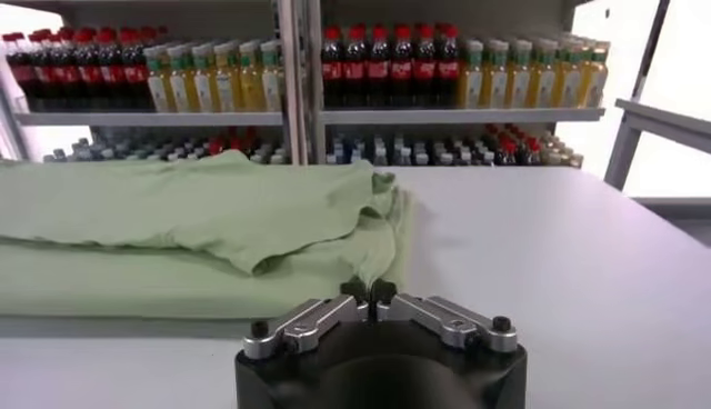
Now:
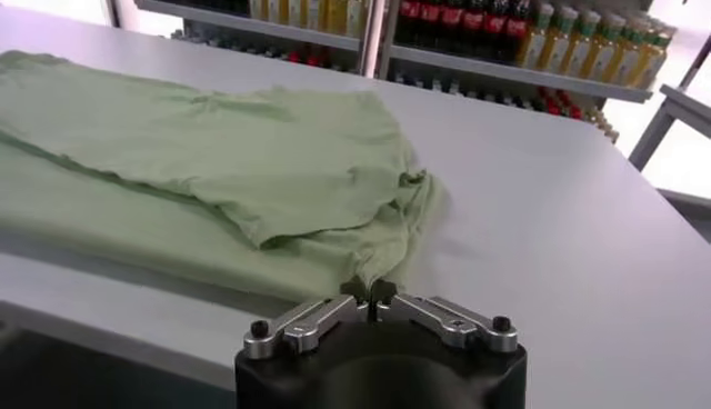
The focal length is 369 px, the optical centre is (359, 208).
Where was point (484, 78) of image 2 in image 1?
[428, 127]
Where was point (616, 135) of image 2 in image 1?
[580, 158]
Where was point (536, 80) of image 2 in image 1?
[481, 118]
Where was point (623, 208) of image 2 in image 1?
out of view
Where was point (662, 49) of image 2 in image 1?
[601, 64]
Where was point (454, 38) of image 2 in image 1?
[386, 92]
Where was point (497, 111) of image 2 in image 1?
[458, 177]
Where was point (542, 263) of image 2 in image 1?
out of view
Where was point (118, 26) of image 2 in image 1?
[23, 145]
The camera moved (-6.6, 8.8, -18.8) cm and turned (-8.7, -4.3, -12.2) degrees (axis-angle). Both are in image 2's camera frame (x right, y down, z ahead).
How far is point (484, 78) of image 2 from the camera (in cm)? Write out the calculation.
In image 1: (428, 127)
Lens distortion: small
With the camera's turn undone = (428, 127) rotated by (8.7, 4.3, 12.2) degrees = (484, 85)
Shift in y = 85 - 78 = 7 px, too small to triangulate
Depth by eye ≈ 148.6 cm
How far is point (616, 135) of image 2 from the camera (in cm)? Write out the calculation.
In image 1: (580, 158)
Lens distortion: small
With the camera's turn undone = (580, 158) rotated by (8.7, 4.3, 12.2) degrees = (638, 151)
Shift in x = 638 - 616 = 22 px
Pixels from centre = 638 - 359 = 279 px
Depth = (focal length × move right - pixels from centre × move ahead) / shift = (369 × (-6.6) - 279 × (-18.8)) / 22 = (-2435.4 - (-5245.2)) / 22 = 2809.8 / 22 = 127.7 cm
